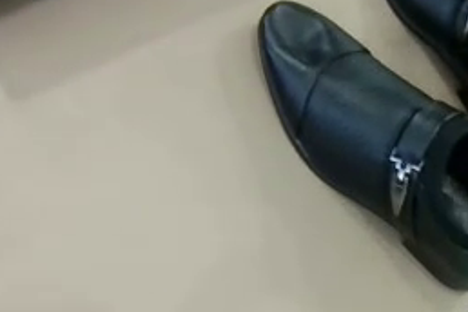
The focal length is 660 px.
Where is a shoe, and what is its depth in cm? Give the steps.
Position in the image: (387, 144)
Endpoints: (350, 196), (433, 100)
Size in pixels = sqrt((433 - 350)**2 + (196 - 100)**2) = 127 px
True size ~ 9.1 cm
Distance = focal length * true size / size in pixels = 660 * 9.1 / 127 = 47.3 cm
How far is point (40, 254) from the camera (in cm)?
42.9
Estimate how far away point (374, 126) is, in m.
0.441
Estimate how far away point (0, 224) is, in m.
0.424
